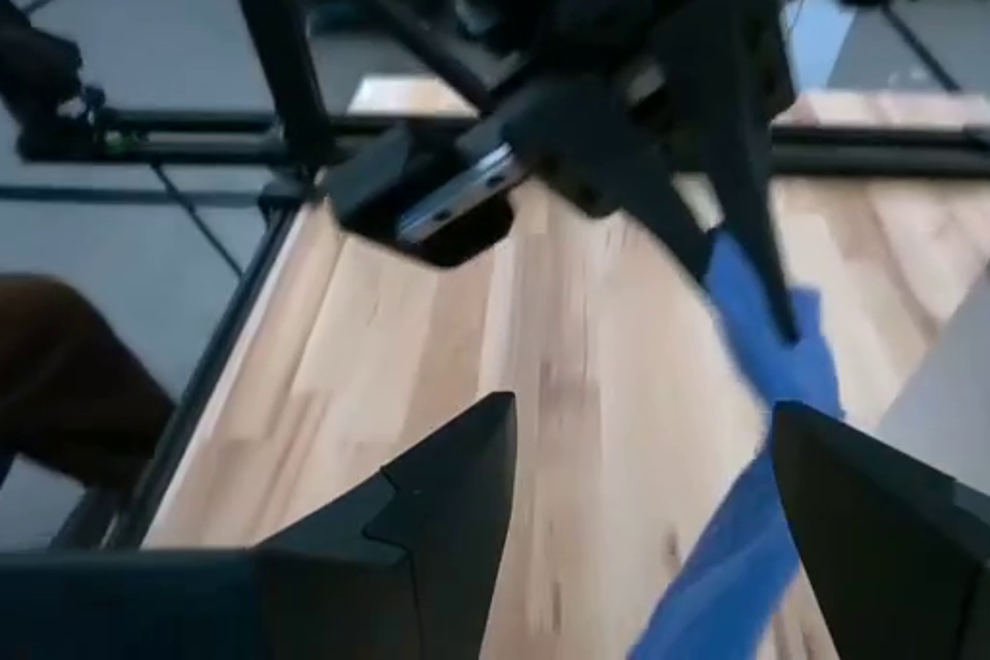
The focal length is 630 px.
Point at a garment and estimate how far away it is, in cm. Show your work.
Pixel: (70, 406)
Opposite edges: (34, 460), (84, 300)
Span in pixels = √((84 − 34)² + (460 − 300)²) = 168 px
True span ≈ 19.4 cm
Depth = focal length × true span / span in pixels = 630 × 19.4 / 168 = 72.8 cm
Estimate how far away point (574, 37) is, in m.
0.149
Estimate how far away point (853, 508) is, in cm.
8.0
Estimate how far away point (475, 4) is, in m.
0.155
